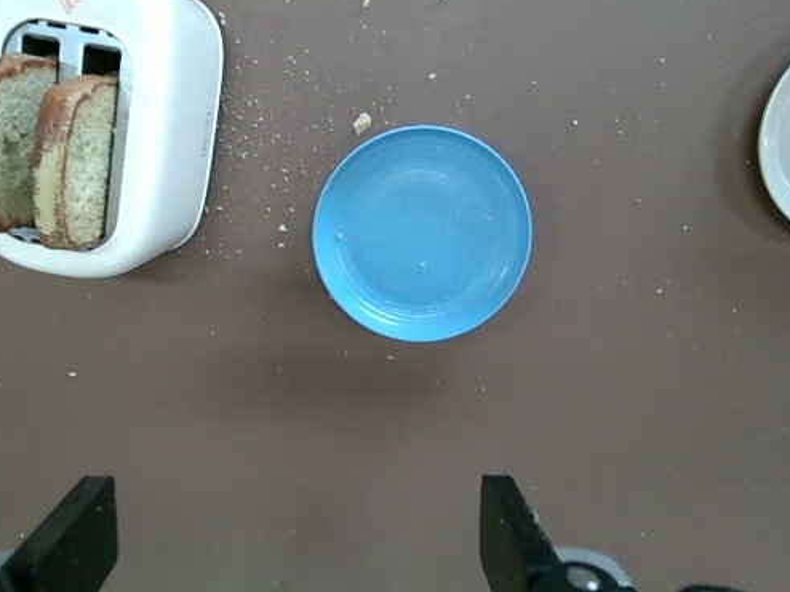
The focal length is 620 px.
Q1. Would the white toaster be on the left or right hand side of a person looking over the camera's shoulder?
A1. Left.

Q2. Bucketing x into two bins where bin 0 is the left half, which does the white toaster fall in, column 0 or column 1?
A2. Column 0.

